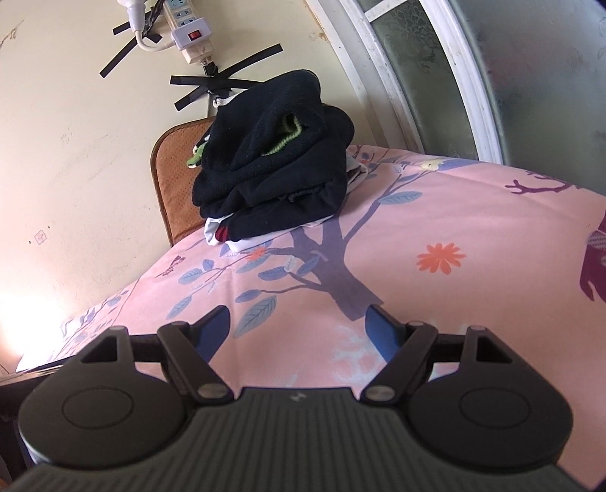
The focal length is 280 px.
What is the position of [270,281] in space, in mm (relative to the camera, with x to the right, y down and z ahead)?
(-25, 31, 259)

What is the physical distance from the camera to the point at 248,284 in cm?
27.3

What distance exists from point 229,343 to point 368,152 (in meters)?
0.38

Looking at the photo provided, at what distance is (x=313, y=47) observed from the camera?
47.0 centimetres

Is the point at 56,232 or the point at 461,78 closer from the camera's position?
the point at 461,78

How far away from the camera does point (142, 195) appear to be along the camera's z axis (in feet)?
1.60

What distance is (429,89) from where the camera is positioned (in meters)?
0.39

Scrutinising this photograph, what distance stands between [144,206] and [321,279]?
0.43 metres

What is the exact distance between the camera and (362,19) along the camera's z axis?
1.280 ft

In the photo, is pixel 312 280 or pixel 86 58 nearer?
pixel 312 280

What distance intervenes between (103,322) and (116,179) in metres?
0.27

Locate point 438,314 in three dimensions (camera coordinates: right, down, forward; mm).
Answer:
(78, 37, 143)

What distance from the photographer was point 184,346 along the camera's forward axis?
0.08 meters

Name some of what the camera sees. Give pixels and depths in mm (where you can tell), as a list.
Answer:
- white-framed frosted window (435,76)
- power strip (189,36): 357 mm

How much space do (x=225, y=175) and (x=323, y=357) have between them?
249mm

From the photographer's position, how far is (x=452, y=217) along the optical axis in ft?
0.68

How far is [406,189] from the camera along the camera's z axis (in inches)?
11.03

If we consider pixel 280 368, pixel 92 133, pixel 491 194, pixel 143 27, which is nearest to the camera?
pixel 280 368
